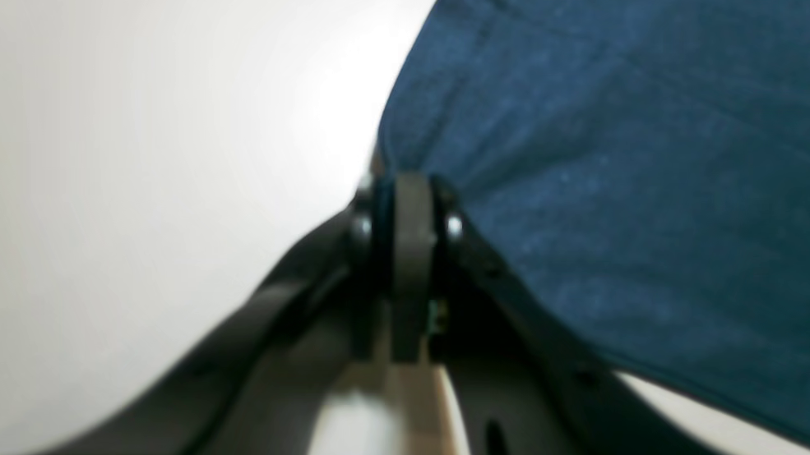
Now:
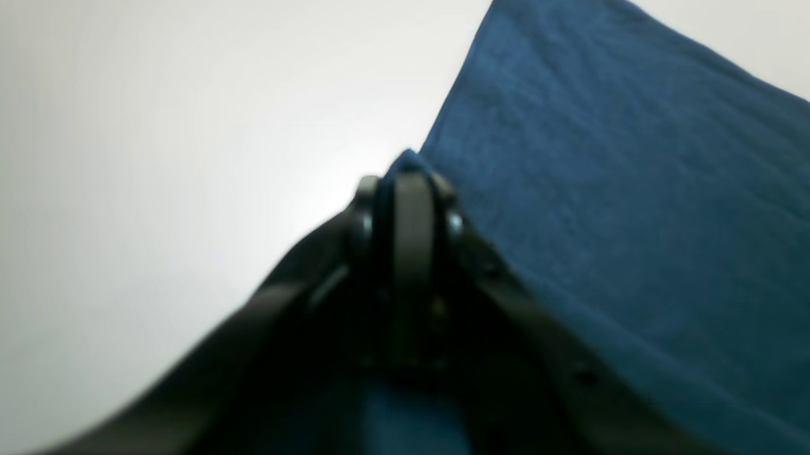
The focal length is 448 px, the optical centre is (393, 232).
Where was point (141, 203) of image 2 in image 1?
out of view
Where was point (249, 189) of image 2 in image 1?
out of view
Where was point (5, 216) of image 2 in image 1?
out of view
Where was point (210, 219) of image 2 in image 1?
out of view
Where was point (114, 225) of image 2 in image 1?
out of view
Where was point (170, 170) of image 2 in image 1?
out of view
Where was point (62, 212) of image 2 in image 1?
out of view
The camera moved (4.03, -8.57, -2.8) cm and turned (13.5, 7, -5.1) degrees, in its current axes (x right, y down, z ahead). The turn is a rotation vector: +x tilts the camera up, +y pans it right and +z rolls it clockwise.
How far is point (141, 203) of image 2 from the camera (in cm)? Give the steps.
In image 1: out of view, so can't triangulate
Depth by eye ≈ 19.3 cm
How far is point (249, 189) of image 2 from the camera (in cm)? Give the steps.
In image 1: out of view, so can't triangulate
Depth by eye ≈ 20.6 cm
